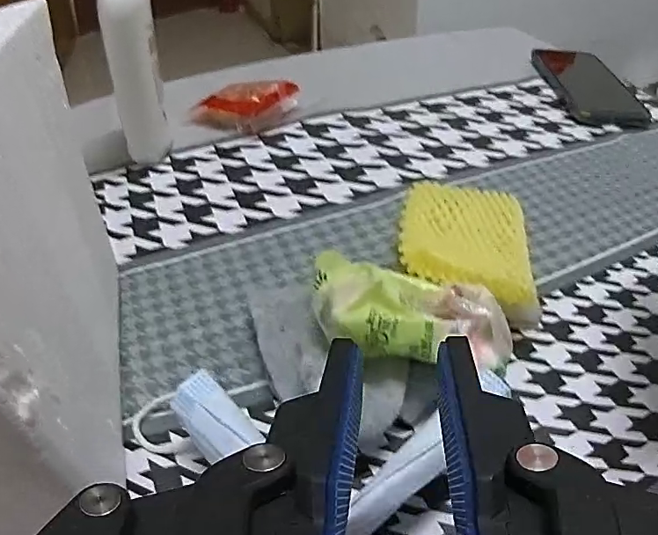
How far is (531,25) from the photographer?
4.805 ft

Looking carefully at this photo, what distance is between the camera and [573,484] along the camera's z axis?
6.7cm

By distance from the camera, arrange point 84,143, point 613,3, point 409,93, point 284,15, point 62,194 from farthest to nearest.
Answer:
point 284,15, point 613,3, point 409,93, point 84,143, point 62,194

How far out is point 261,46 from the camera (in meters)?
2.786

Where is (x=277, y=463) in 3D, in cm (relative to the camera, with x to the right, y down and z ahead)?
(-0.8, 3.0, 7.8)

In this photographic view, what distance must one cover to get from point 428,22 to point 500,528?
4.914 feet

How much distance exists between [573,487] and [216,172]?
1.151 ft

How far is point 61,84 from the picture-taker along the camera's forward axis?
221 millimetres

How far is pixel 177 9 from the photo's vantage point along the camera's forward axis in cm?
345.5

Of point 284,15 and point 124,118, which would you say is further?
point 284,15

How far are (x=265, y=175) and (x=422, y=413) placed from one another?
8.67 inches

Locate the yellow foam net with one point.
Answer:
[469,240]

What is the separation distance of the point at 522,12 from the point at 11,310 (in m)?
1.643

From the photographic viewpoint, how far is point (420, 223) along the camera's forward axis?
28.9 cm

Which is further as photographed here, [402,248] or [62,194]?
[402,248]

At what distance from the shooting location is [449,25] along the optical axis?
54.55 inches

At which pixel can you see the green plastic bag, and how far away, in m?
[394,306], 0.207 m

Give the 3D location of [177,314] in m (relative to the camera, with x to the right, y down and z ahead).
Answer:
(-0.081, 0.026, 0.280)

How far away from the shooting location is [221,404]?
0.682 feet
